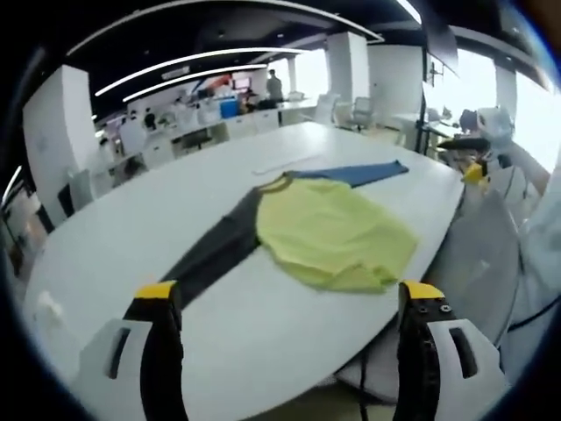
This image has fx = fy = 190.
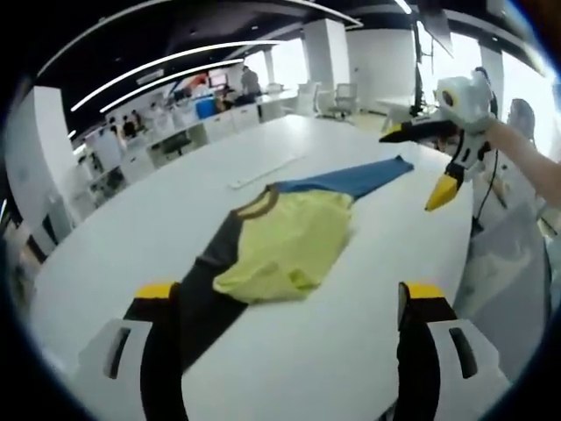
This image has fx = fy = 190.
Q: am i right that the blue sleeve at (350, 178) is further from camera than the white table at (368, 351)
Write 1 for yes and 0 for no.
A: 1
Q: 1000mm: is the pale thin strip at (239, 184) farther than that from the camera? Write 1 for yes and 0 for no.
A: 0
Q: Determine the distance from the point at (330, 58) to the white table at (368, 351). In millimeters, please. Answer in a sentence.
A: The white table at (368, 351) lies at a distance from the point at (330, 58) of about 4687mm.
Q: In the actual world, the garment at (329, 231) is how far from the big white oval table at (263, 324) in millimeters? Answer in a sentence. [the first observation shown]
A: Going straight from the garment at (329, 231) to the big white oval table at (263, 324) covers 227mm.
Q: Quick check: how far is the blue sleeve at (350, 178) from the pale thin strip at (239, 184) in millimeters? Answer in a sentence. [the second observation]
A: The segment joining the blue sleeve at (350, 178) and the pale thin strip at (239, 184) has a length of 315mm.
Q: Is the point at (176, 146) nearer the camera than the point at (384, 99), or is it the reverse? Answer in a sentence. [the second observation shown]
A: In the comparison between the point at (176, 146) and the point at (384, 99), the closer to the camera is the point at (384, 99).
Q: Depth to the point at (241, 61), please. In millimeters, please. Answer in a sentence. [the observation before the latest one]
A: The point at (241, 61) has a depth from the camera of 5822mm.
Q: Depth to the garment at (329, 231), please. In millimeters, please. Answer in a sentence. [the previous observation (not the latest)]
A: The z-distance from the camera to the garment at (329, 231) is 381mm.
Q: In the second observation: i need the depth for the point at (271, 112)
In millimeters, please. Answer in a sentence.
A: The camera depth at the point at (271, 112) is 3223mm.
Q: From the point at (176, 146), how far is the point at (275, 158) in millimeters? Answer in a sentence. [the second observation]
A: distance from the point at (176, 146) to the point at (275, 158) is roughly 2837mm
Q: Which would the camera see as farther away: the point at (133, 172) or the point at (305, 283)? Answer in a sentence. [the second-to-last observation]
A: Of the pair the point at (133, 172) and the point at (305, 283), the one farther out is the point at (133, 172).
